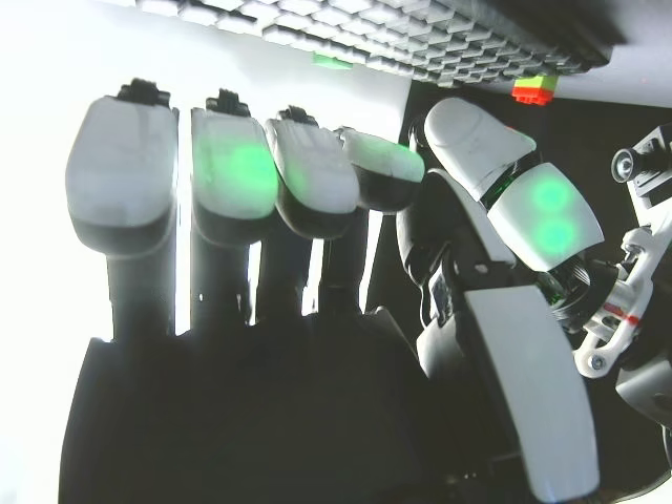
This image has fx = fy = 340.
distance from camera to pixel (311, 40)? 21.4 cm
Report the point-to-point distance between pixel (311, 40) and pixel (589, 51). 18.8 cm
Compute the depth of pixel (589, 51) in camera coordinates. 21.3 cm
